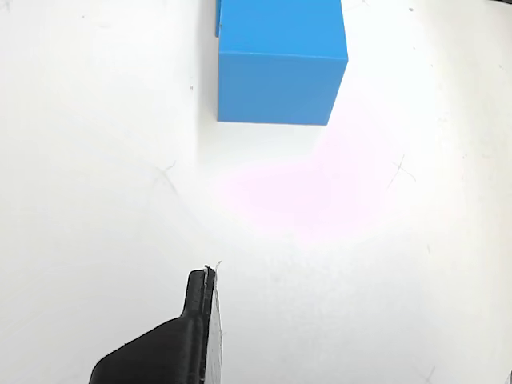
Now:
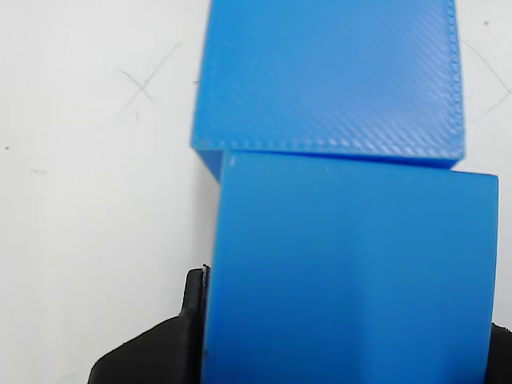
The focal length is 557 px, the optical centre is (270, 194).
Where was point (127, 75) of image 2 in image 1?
out of view
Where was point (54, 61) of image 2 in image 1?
out of view
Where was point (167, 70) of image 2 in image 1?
out of view
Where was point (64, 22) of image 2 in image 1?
out of view
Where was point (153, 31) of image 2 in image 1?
out of view
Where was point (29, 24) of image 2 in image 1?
out of view
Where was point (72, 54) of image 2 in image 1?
out of view
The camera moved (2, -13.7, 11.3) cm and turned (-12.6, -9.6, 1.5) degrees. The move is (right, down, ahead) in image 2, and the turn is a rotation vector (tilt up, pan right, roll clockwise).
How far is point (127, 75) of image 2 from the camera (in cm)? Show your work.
Same point in image 1: out of view, so can't triangulate
Depth ≈ 14.6 cm
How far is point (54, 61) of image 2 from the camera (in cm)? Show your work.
Same point in image 1: out of view, so can't triangulate
Depth ≈ 14.8 cm
